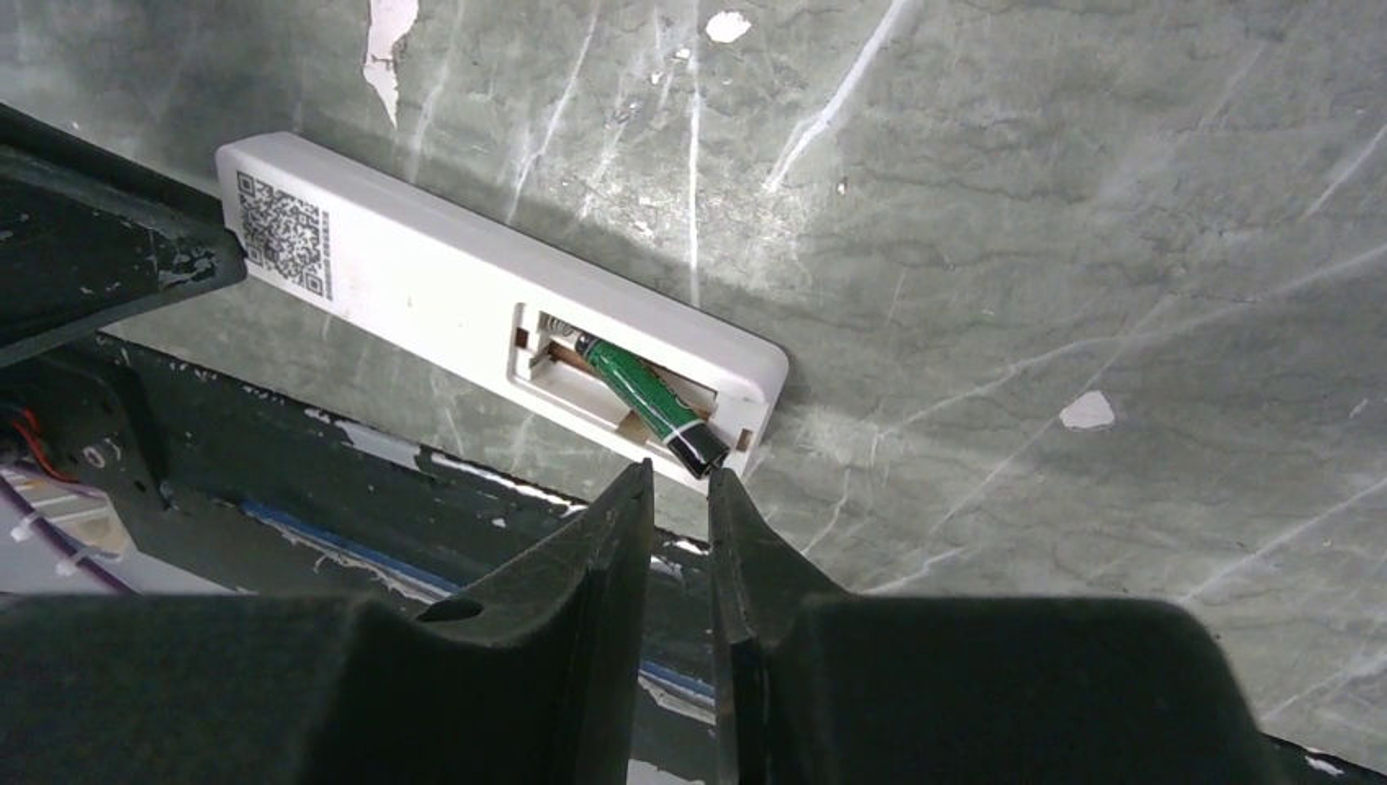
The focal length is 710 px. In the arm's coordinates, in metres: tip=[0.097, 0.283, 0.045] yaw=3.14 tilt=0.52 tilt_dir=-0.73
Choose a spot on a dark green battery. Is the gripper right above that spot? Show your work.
Dark green battery: at (638, 385)
Spot straight below the gripper: (695, 456)
Gap right in the picture ≈ -0.015 m
Gap up in the picture ≈ 0.013 m
Picture right, in the arm's axes = (cos(yaw), sin(yaw)) = (cos(3.14), sin(3.14)) = (-1.000, 0.002)
Picture up, in the arm's axes = (-sin(yaw), cos(yaw)) = (-0.002, -1.000)
Move = gap right * picture right + gap up * picture up = -0.015 * (-1.000, 0.002) + 0.013 * (-0.002, -1.000) = (0.015, -0.013) m
New position = tip + move = (0.097, 0.283) + (0.015, -0.013) = (0.112, 0.270) m
Distance to move = sqrt(0.015^2 + (-0.013)^2) = 0.01985 m
Lined up (within 0.02 m)? 0.01985 < 0.02, so yes
